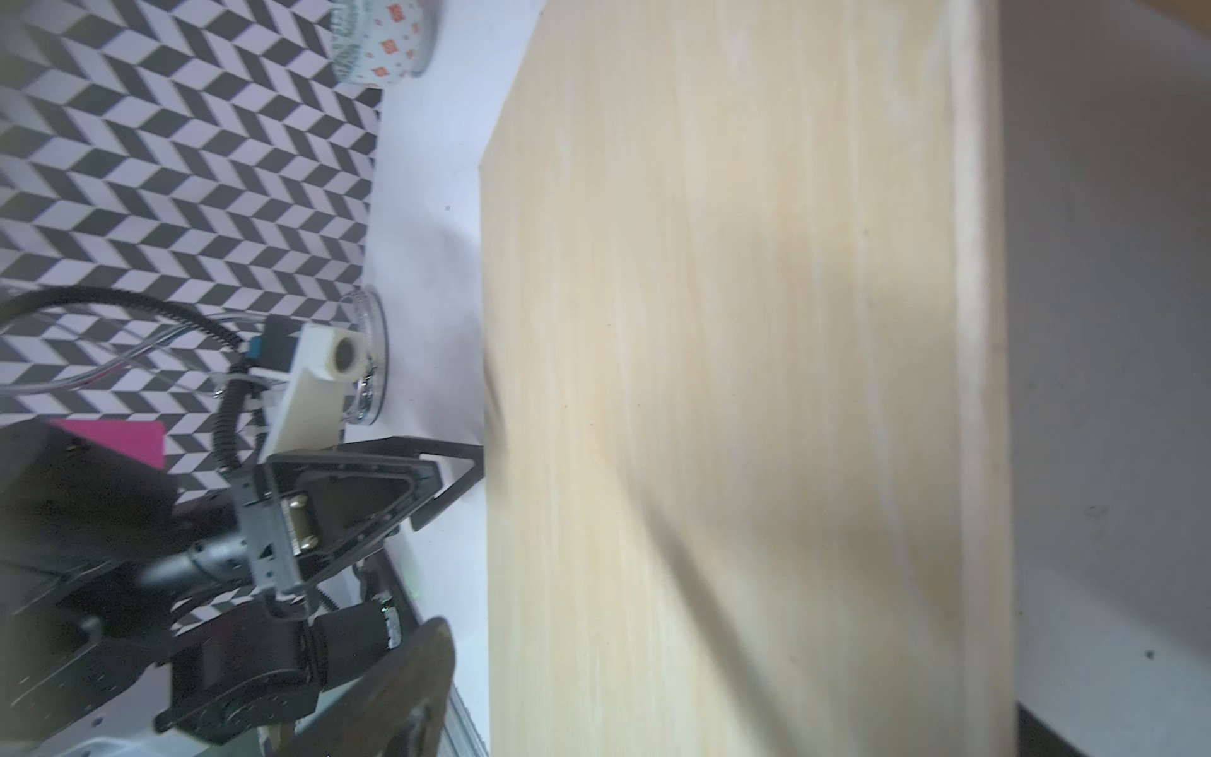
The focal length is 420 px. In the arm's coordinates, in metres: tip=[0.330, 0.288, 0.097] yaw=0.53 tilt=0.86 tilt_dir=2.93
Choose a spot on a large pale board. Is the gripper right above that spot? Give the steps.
Large pale board: at (742, 171)
Where the gripper would land: (692, 602)
Gap right in the picture ≈ 0.019 m
Gap up in the picture ≈ 0.096 m
Picture right, in the arm's axes = (cos(yaw), sin(yaw)) = (cos(0.53), sin(0.53)) = (0.863, 0.506)
Picture up, in the arm's axes = (-sin(yaw), cos(yaw)) = (-0.506, 0.863)
Move = gap right × picture right + gap up × picture up = 0.019 × (0.863, 0.506) + 0.096 × (-0.506, 0.863) = (-0.032, 0.092) m
New position = tip + move = (0.330, 0.288) + (-0.032, 0.092) = (0.298, 0.380) m
Distance to move = √((-0.032)² + 0.092²) = 0.097 m
Lined up (within 0.02 m)? 0.097 ≥ 0.02, so no
